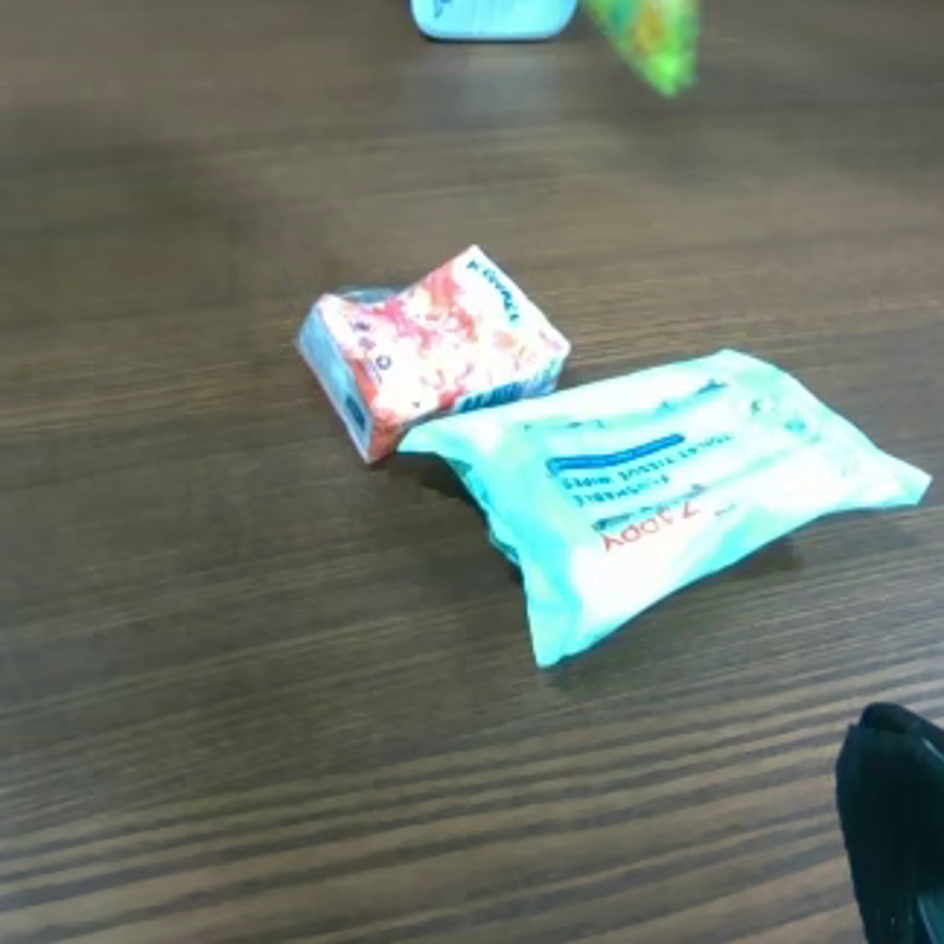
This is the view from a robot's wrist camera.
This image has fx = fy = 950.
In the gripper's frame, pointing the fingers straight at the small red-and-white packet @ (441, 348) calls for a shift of 0.020 m right and 0.034 m down.
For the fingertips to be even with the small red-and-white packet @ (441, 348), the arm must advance 0.197 m.
